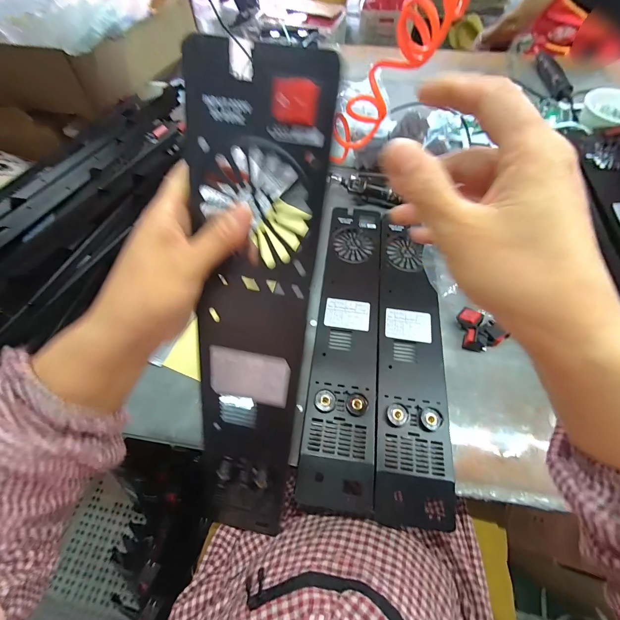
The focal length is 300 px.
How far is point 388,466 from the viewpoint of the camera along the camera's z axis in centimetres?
37.4

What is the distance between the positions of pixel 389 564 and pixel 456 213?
38.2cm

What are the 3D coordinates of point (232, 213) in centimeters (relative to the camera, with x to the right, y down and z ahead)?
(-5.2, -6.5, 19.9)

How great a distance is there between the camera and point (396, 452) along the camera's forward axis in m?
0.38

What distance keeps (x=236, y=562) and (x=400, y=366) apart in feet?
1.11

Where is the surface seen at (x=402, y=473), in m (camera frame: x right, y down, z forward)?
(0.116, 0.205, 0.371)

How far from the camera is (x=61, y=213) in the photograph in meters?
0.41

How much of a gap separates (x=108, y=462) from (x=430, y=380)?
38.8cm

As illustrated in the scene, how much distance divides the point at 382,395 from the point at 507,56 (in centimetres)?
110.6

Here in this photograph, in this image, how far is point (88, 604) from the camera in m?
0.88

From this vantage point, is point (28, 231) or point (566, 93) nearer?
point (28, 231)

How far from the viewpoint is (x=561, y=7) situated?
101.6cm

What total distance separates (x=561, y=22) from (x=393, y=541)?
5.454 feet

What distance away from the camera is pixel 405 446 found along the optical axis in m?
0.38

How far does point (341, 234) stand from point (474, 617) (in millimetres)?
569

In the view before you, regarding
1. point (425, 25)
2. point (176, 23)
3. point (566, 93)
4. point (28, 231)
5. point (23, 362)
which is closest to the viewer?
point (23, 362)

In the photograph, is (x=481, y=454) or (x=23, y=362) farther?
(x=481, y=454)

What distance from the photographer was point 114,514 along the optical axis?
100.2cm

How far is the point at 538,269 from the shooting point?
0.413 feet

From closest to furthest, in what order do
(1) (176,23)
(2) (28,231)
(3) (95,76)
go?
(2) (28,231)
(3) (95,76)
(1) (176,23)

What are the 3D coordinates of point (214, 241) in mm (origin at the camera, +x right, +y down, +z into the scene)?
(-62, -45, 193)

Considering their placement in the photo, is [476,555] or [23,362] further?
[476,555]

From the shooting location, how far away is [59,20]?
577mm
